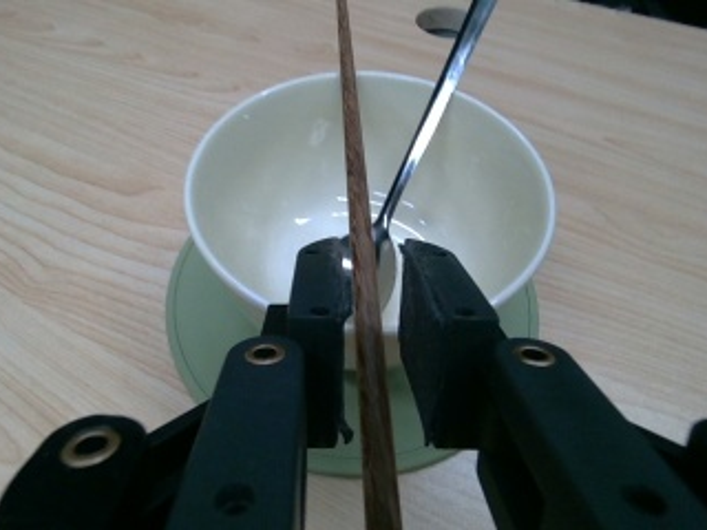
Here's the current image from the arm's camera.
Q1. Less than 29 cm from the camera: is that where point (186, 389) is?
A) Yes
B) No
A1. A)

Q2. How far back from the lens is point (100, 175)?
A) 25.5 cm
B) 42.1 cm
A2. A)

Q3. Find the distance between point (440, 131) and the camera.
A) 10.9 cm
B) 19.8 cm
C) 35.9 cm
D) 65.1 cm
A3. B)

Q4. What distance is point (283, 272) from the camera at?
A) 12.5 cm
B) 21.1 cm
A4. B)

